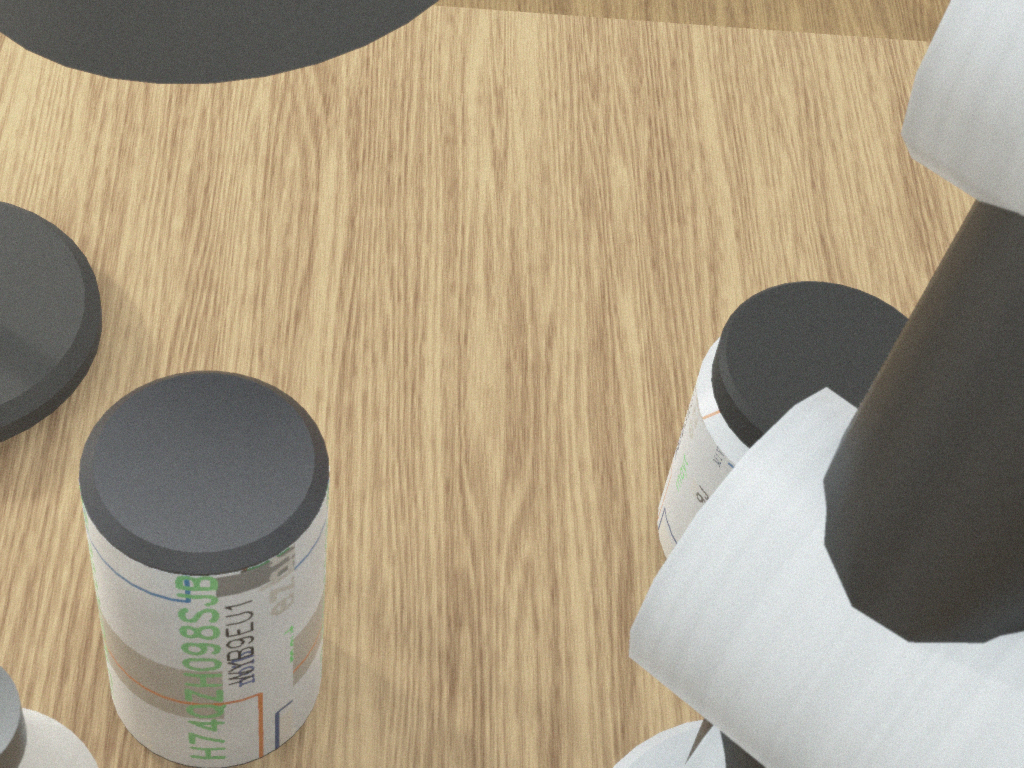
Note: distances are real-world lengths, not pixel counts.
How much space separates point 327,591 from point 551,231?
18.5 cm

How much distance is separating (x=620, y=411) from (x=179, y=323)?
0.17m

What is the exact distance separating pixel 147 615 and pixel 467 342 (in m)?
0.22

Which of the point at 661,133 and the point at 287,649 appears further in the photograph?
the point at 661,133

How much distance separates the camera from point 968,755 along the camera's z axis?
14.18 inches

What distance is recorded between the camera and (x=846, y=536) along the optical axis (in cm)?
37.1

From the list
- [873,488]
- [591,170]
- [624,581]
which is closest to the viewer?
[873,488]

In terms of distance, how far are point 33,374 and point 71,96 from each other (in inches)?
6.15

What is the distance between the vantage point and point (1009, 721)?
0.36 meters

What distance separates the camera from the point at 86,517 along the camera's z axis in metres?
0.47

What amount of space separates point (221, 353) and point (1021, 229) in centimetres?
38.2

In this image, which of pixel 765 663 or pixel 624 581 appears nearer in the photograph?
pixel 765 663

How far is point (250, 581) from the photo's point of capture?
46.9 centimetres

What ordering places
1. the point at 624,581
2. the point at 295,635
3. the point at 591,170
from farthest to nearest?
the point at 591,170
the point at 624,581
the point at 295,635

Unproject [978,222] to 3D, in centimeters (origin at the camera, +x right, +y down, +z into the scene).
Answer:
(8.8, -3.1, 33.9)

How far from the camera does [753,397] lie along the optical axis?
0.54 metres

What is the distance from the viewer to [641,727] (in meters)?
0.58

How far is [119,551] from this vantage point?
18.20 inches

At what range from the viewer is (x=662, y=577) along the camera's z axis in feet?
1.27

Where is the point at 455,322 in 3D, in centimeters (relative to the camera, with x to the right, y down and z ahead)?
(-2.1, -2.3, 67.2)

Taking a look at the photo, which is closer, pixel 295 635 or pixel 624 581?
pixel 295 635

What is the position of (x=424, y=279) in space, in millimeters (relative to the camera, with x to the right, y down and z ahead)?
(-33, -40, 683)

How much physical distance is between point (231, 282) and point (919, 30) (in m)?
1.51
